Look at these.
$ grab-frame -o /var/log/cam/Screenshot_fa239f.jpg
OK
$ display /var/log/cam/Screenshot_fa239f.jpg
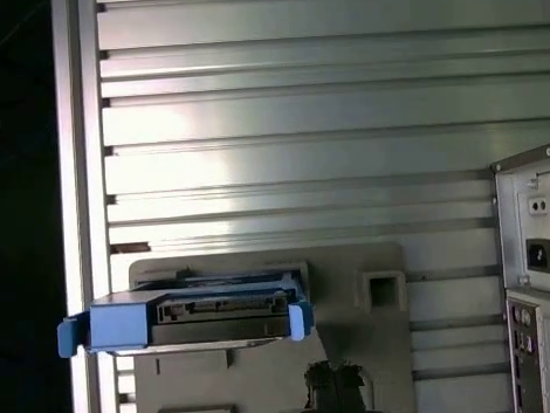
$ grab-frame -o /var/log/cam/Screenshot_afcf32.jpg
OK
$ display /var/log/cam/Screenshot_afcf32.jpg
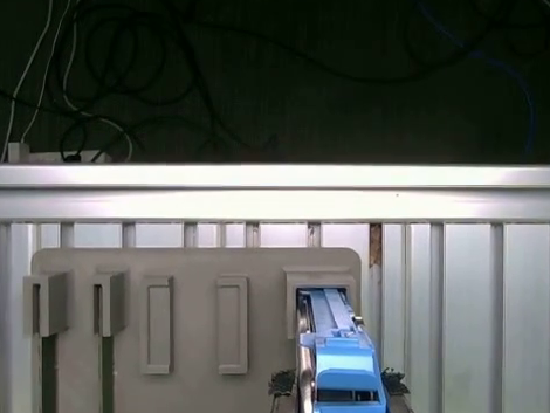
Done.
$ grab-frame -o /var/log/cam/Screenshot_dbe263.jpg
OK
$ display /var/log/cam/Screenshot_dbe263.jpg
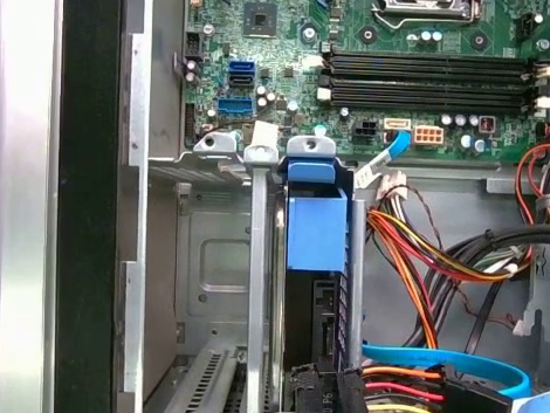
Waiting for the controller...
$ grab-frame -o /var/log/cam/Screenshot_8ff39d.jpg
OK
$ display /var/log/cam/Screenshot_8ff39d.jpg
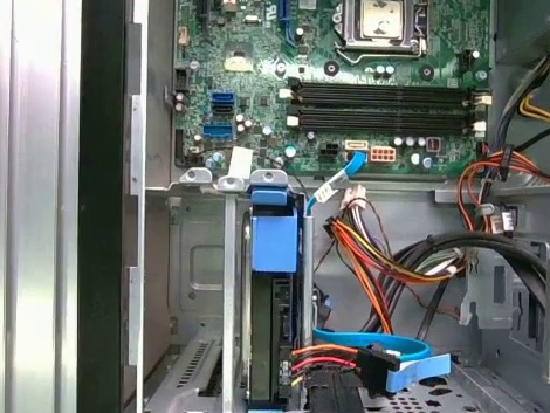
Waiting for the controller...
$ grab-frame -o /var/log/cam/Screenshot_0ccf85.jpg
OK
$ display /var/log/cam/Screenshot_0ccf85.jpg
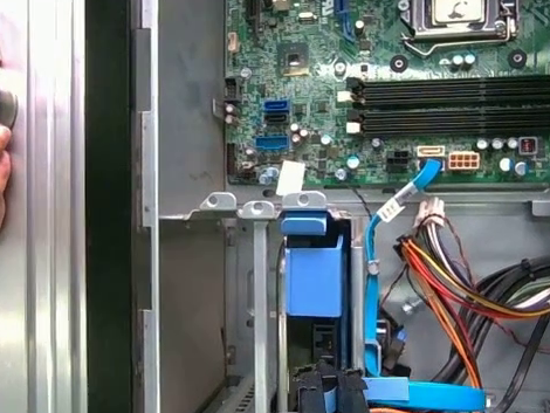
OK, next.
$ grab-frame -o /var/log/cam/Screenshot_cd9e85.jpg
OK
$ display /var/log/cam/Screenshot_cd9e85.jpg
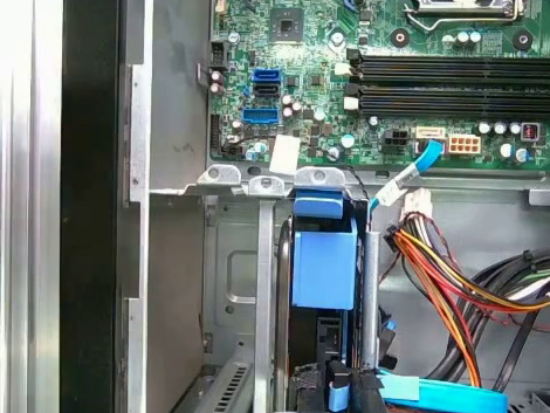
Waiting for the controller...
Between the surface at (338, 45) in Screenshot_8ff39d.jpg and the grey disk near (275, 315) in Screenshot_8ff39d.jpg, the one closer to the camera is the grey disk near (275, 315) in Screenshot_8ff39d.jpg.
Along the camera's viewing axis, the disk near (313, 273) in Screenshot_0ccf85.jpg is 180mm out.
